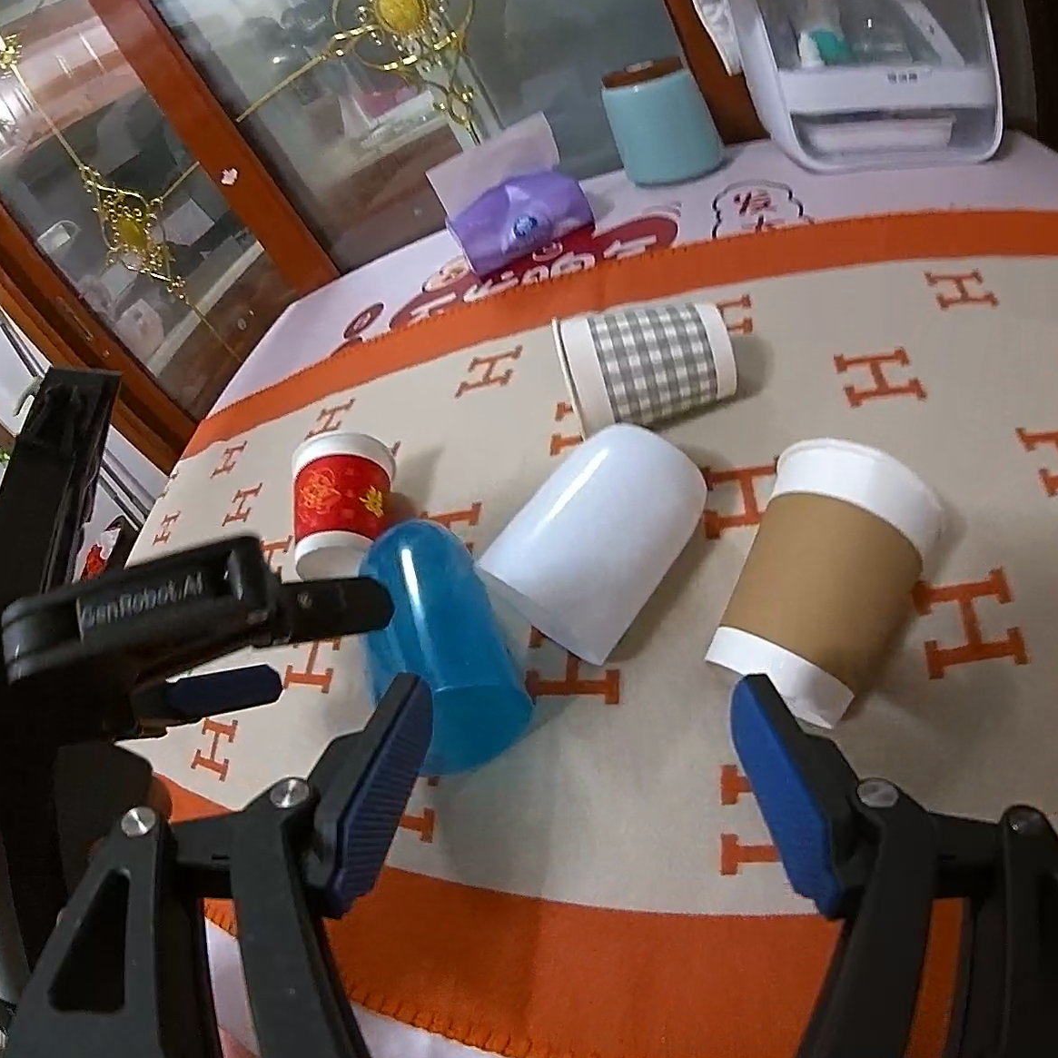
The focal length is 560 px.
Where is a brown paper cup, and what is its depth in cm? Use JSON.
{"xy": [818, 606], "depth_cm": 16.2}
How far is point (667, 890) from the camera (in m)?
0.177
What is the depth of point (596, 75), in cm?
52.3
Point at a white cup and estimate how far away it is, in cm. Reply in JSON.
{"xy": [602, 531], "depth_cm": 22.1}
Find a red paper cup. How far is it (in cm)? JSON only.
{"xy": [340, 470], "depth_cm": 30.7}
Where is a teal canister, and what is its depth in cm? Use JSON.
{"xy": [662, 125], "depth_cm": 44.9}
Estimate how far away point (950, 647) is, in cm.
18.5
